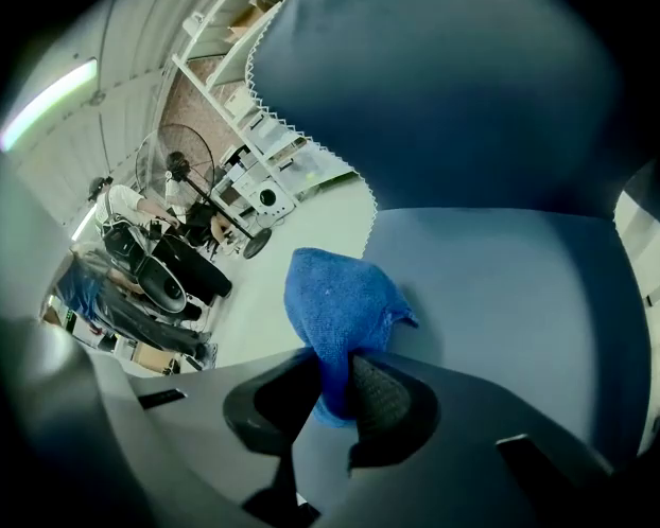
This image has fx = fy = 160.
Q1. Give the depth of the spot at 253,178 relative to the camera. [centimetres] Use a full sentence.
A1. The range from the camera to the spot at 253,178 is 162.5cm.

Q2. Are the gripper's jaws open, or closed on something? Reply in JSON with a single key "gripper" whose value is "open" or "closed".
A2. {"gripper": "closed"}

Q3. Tell me which of the cloth located at 336,304 and the spot at 385,206 is more distant from the lens. Use a full sentence.
A3. In terms of distance to the camera, between the cloth located at 336,304 and the spot at 385,206 the larger belongs to the spot at 385,206.

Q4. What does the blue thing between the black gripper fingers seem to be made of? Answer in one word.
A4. Fabric

Q5. Taking 400cm as the threshold, is the spot at 295,203 beyond it from the camera?
A5. No

Q6. How far apart, point to point, are the spot at 295,203 and the cloth located at 336,304 in centimetres? Use a full sentence.
A6. Measured point to point, the spot at 295,203 and the cloth located at 336,304 are 177.3cm apart.

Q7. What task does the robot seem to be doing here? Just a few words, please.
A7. Wiping a surface with a blue cloth

